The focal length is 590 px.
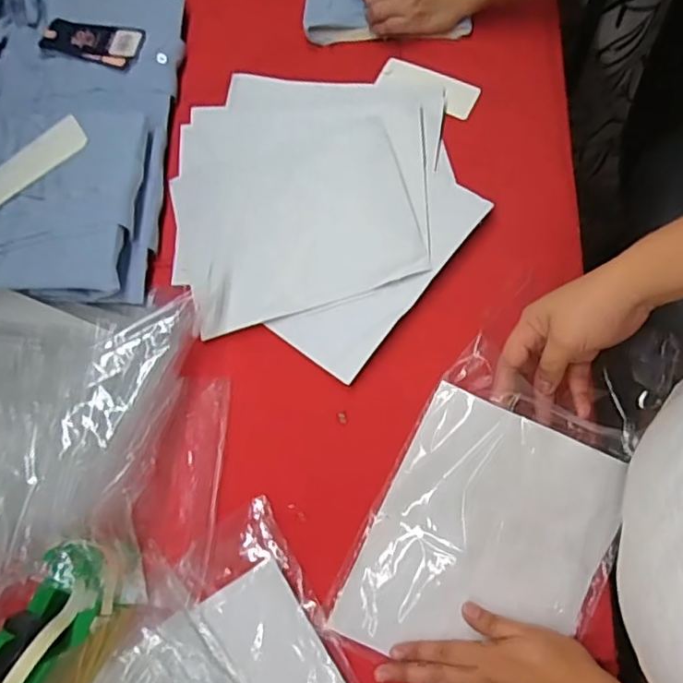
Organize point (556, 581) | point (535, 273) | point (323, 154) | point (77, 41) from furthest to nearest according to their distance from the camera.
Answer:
point (77, 41), point (323, 154), point (535, 273), point (556, 581)

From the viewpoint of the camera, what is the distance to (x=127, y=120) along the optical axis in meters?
0.687

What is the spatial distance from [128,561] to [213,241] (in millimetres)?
343

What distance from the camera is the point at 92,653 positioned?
1.789ft

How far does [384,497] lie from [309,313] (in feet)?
0.711

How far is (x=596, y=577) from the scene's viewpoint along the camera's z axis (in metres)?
0.499

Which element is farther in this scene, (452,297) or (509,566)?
(452,297)

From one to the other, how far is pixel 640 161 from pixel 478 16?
0.776 m

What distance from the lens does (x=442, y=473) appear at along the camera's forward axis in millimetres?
518

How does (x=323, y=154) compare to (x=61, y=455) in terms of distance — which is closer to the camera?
(x=61, y=455)

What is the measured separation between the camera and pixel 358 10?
777mm

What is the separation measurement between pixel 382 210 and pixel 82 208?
1.021 ft

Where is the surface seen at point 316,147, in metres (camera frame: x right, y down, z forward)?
(-0.022, -0.215, 0.699)

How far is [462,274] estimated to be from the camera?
62.9 cm

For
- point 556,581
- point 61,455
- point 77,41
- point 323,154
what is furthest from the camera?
point 77,41

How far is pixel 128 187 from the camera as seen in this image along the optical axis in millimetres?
663

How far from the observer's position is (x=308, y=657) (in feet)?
1.714

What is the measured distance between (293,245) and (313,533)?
31.0cm

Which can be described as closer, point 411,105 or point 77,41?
point 411,105

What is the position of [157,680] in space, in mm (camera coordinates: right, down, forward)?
(-161, 304, 523)

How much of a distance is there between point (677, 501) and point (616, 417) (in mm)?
207

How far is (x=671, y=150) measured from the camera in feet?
4.248

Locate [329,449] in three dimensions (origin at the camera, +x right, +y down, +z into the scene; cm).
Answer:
(-0.9, 11.1, 59.3)
